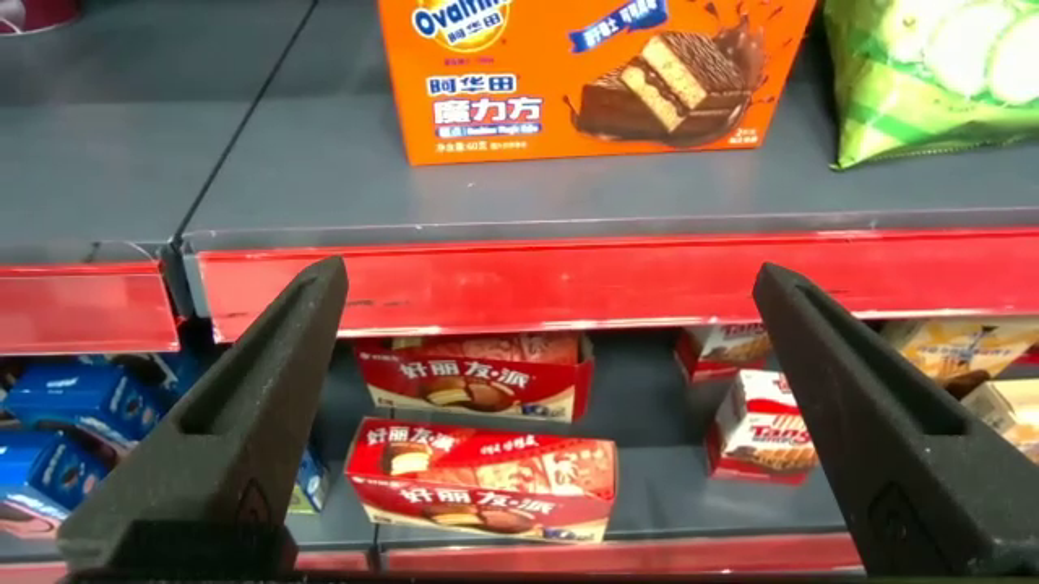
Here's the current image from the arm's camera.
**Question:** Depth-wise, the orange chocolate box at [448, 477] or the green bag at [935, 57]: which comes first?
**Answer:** The green bag

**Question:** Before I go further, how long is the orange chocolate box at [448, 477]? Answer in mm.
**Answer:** 246 mm

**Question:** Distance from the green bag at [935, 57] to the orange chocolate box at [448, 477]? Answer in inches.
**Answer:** 17.6 in

